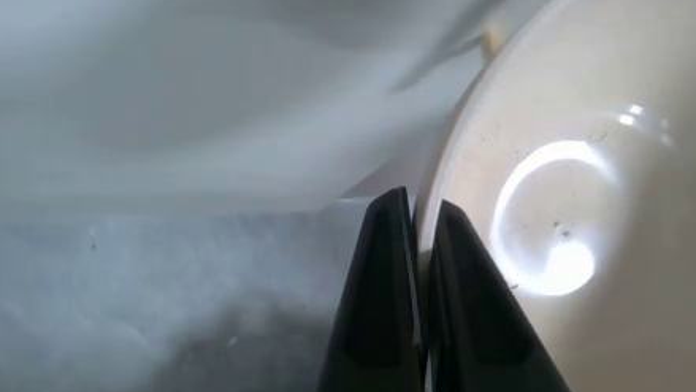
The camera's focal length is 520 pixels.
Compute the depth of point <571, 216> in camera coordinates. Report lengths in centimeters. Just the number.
16.3

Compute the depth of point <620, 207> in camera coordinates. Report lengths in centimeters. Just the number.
16.3

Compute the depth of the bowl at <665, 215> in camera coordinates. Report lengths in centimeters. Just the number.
16.0

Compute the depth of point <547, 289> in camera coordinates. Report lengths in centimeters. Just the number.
16.5

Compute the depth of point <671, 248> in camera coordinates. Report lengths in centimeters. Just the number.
15.9

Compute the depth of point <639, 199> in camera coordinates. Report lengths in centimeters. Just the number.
16.1

